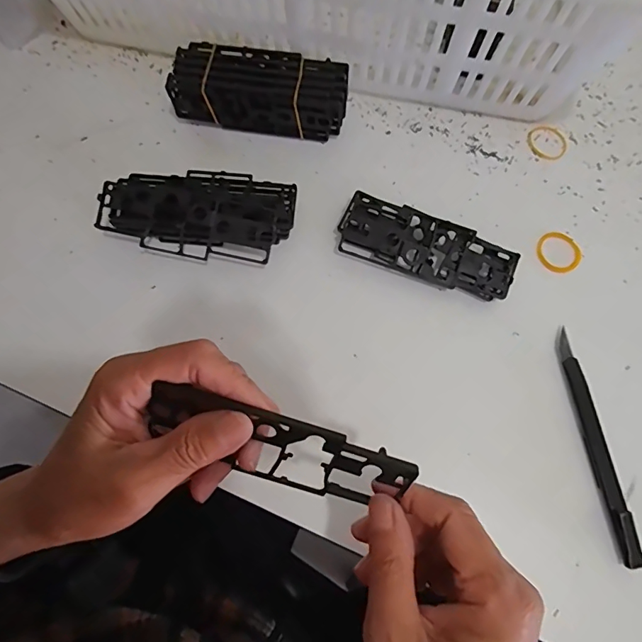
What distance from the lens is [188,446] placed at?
0.620ft

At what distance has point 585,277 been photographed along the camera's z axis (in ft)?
1.091

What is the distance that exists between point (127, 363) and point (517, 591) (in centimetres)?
18.4

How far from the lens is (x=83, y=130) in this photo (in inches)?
14.56

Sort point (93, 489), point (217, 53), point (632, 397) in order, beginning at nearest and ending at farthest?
point (93, 489)
point (632, 397)
point (217, 53)

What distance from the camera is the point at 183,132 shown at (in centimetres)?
37.0

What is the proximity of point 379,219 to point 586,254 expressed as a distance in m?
0.158

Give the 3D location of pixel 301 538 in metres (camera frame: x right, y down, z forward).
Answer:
(-0.023, 0.256, 0.537)

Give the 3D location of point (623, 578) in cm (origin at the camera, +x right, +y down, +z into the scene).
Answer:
(18.2, 15.5, 27.3)

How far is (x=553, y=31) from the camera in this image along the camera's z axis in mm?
285

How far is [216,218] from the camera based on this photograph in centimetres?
31.3

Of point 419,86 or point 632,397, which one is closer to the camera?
point 632,397

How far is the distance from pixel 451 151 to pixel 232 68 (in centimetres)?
18.0

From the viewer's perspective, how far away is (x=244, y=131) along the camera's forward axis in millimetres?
369

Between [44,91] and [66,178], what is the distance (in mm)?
94

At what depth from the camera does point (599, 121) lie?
1.235 ft

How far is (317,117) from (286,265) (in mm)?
117

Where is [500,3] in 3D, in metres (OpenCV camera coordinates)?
(0.108, -0.191, 0.274)

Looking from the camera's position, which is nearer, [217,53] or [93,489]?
[93,489]

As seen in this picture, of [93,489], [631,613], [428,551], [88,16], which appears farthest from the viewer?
[88,16]

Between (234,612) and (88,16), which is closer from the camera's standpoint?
(234,612)

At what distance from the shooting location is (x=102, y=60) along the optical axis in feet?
1.298

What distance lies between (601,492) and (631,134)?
28.5cm
